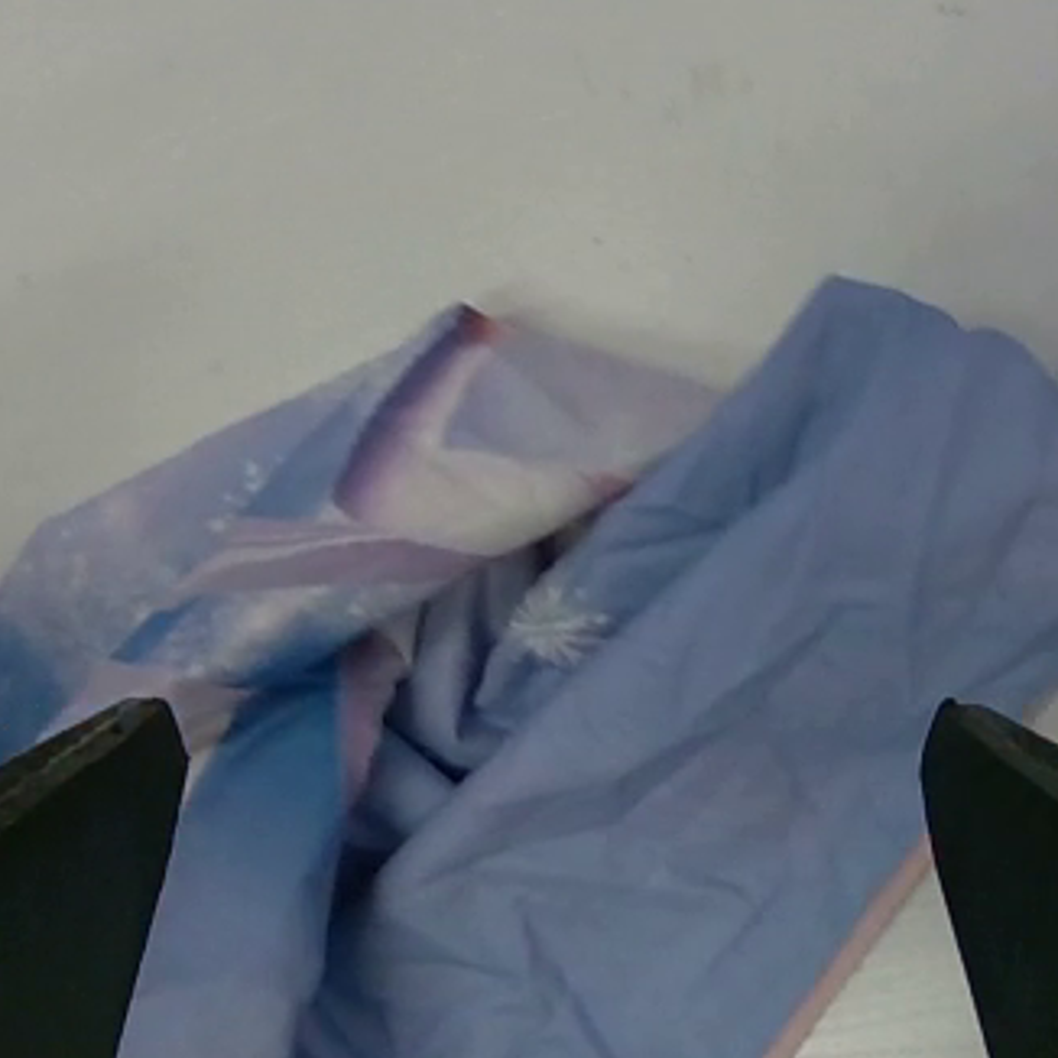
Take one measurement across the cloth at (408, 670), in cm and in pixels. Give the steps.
Real size ≈ 23.6 cm
Edge pixels: (191, 450), (776, 1044)
Apparent size = √((776 - 191)² + (1044 - 450)²) = 834 px
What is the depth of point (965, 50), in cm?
31.9
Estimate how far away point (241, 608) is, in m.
0.31
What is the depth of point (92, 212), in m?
0.41
